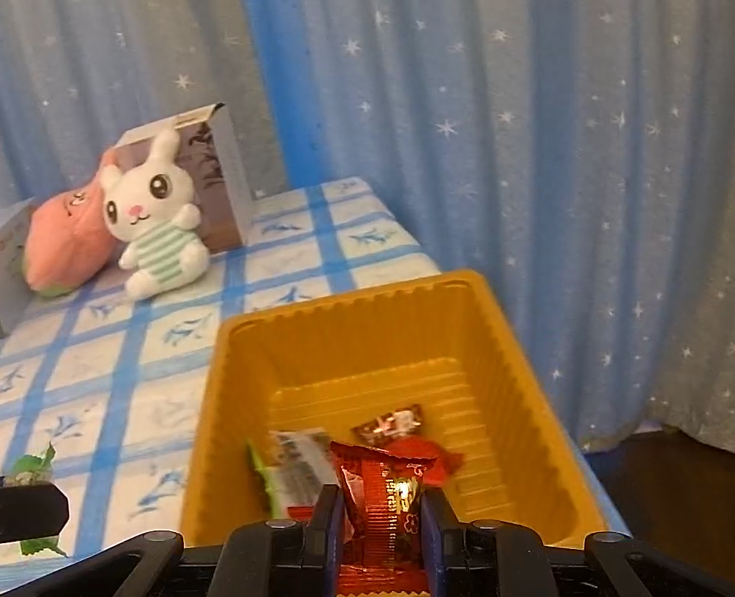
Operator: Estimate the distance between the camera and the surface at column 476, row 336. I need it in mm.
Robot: 408
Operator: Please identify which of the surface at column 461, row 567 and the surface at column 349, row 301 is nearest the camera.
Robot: surface at column 461, row 567
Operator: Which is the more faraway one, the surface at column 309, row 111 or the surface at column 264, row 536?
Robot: surface at column 309, row 111
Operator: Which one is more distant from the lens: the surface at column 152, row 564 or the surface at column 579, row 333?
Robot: surface at column 579, row 333
